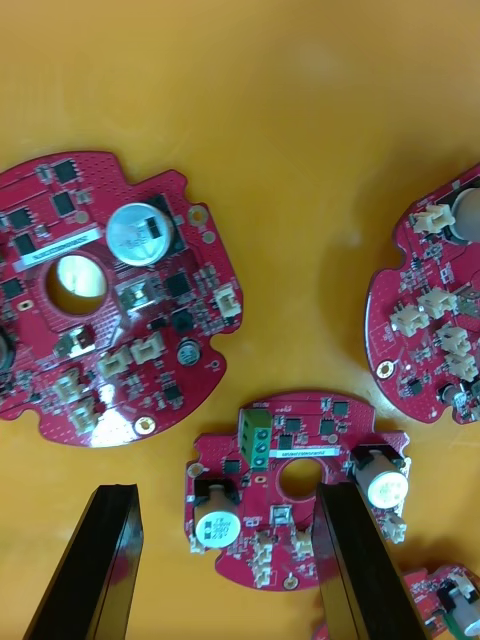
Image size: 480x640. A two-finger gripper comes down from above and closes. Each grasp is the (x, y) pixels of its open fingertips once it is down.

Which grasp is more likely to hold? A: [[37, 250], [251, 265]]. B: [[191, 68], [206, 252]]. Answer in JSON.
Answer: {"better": "A", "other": "slips"}

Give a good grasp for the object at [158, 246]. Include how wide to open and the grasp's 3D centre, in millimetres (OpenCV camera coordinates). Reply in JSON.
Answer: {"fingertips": [[133, 166], [158, 299]], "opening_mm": 38, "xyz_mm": [-24, -21, 111]}

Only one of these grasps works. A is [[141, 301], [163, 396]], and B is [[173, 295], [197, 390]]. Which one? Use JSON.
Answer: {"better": "A", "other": "slips"}

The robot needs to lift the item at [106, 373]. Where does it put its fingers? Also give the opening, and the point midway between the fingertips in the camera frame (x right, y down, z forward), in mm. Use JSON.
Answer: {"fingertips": [[140, 297], [156, 398]], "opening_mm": 32, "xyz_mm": [-25, 12, 121]}

